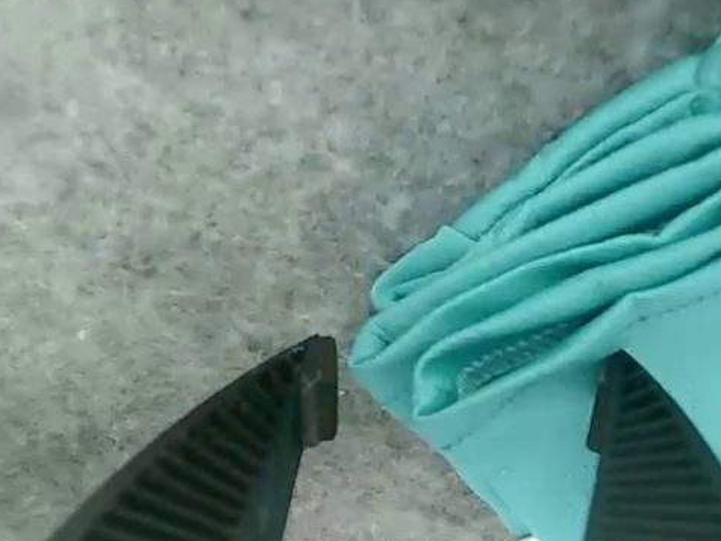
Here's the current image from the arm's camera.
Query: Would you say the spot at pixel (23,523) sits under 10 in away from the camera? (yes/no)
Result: yes
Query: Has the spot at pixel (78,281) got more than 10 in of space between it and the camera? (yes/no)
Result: no
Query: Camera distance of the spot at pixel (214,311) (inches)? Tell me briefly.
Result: The spot at pixel (214,311) sits about 5.5 in away.
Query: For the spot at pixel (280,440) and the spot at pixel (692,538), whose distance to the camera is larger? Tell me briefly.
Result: That would be the spot at pixel (280,440).
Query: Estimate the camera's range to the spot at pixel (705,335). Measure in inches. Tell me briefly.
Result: I'd say 4.6 in.
